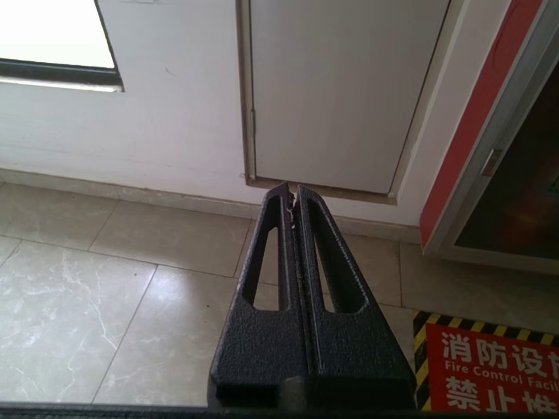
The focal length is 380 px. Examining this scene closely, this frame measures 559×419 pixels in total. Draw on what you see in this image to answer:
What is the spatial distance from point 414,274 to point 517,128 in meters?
0.64

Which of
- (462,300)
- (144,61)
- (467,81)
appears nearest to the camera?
(467,81)

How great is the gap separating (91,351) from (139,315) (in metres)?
0.18

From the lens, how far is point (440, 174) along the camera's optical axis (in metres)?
1.22

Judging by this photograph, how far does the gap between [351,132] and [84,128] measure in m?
0.97

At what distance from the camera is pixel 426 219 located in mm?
1289

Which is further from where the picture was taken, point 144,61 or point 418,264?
point 418,264

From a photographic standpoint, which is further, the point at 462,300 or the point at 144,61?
the point at 462,300

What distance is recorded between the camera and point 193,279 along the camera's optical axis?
1.35 m

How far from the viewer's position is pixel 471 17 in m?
0.94

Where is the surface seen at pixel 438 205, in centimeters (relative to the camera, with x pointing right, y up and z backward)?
(48.8, 1.3, -118.8)

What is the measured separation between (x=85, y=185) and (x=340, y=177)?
41.80 inches

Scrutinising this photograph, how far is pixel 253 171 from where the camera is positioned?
141.6 cm

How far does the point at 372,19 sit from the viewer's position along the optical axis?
3.278 feet

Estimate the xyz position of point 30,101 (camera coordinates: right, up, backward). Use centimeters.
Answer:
(-90.3, 39.2, -131.2)

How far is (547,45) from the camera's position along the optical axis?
0.78 m

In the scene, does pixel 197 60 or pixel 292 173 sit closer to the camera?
pixel 197 60

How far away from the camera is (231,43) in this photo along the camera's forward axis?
106.9 centimetres

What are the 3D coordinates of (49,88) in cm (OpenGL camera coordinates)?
(-79.6, 42.1, -125.9)

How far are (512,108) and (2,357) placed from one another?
1594 mm

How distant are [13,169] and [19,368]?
0.90 m

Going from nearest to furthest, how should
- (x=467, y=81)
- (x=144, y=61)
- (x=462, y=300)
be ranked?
(x=467, y=81), (x=144, y=61), (x=462, y=300)

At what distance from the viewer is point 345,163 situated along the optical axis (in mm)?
1332
